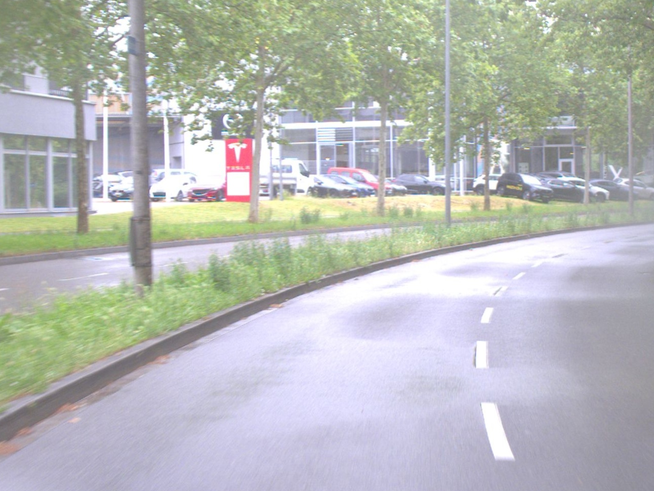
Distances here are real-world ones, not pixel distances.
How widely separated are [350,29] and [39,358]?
52.4m

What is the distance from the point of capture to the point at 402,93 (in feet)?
255

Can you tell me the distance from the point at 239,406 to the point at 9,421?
2252mm

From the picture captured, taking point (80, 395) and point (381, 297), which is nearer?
point (80, 395)

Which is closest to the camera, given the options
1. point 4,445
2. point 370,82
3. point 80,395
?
point 4,445

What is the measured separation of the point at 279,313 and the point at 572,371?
7.03m

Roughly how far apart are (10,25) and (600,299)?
17.8 m

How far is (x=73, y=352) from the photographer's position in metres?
13.8

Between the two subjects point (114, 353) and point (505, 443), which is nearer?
point (505, 443)

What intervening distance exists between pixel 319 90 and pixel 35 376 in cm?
5614

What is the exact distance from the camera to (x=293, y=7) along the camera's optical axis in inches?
2334

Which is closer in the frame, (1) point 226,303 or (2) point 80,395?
(2) point 80,395

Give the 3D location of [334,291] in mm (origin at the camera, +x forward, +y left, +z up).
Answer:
(26881, -118, -703)

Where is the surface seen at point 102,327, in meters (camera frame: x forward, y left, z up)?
(15.23, 1.95, -0.71)

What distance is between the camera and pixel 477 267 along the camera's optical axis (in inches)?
1457

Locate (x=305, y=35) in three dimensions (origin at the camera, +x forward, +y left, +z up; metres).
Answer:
(59.58, 0.74, 7.10)

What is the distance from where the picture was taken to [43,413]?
37.9 ft

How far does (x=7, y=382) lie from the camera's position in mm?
11862

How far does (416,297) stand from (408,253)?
14.0 metres

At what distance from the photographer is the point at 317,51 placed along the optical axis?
6426 centimetres

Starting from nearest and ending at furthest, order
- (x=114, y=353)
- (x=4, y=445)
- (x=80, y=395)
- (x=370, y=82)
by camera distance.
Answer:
1. (x=4, y=445)
2. (x=80, y=395)
3. (x=114, y=353)
4. (x=370, y=82)

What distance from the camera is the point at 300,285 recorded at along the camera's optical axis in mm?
26305

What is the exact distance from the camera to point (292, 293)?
83.5ft
